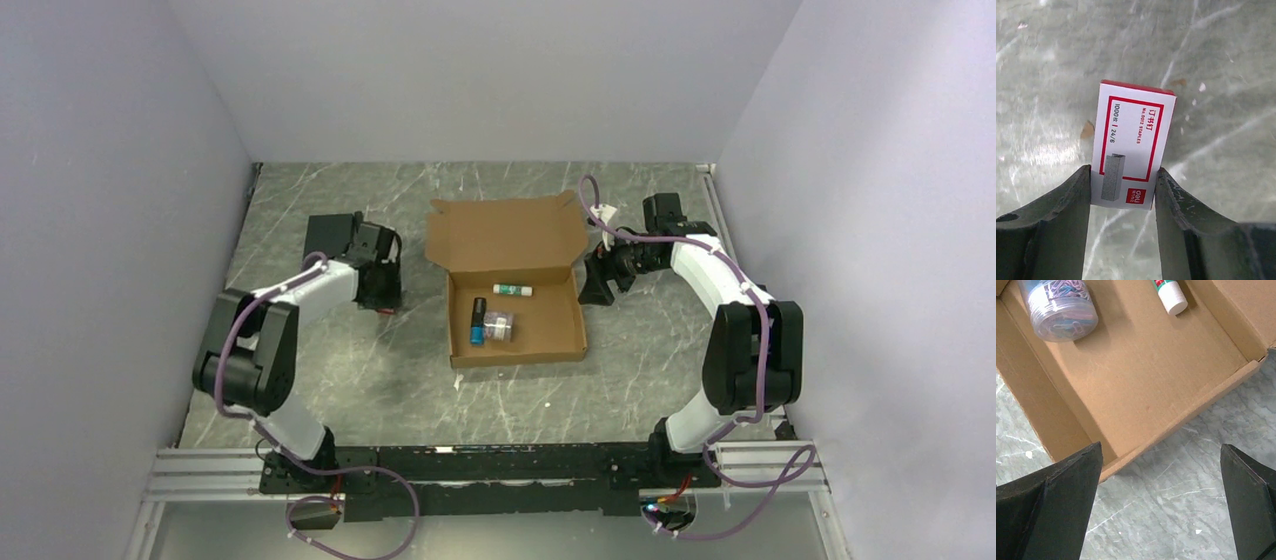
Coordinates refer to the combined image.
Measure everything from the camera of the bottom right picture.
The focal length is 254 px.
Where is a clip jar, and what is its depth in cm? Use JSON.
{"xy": [1058, 306], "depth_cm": 21.3}
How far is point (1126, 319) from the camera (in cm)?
25.2
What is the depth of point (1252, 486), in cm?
9.2
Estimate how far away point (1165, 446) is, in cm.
25.3
